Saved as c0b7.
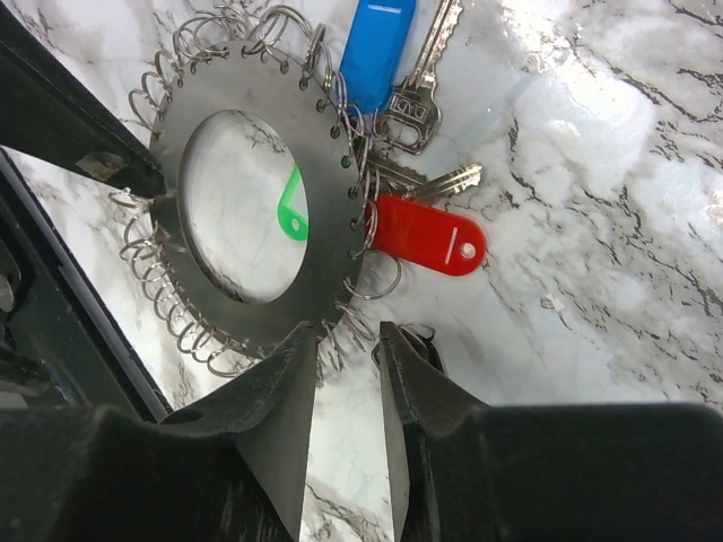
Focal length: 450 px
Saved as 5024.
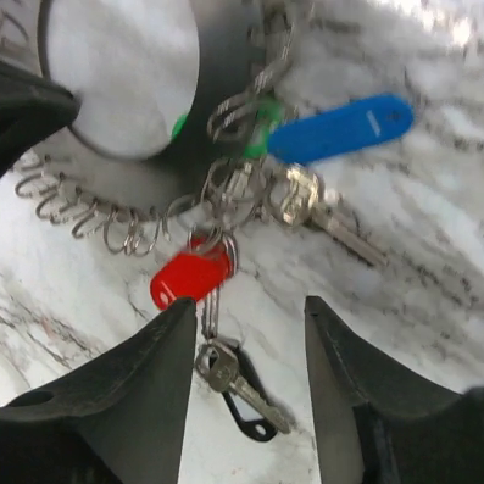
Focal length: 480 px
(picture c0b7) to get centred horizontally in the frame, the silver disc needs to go right.
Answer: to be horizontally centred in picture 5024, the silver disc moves right.
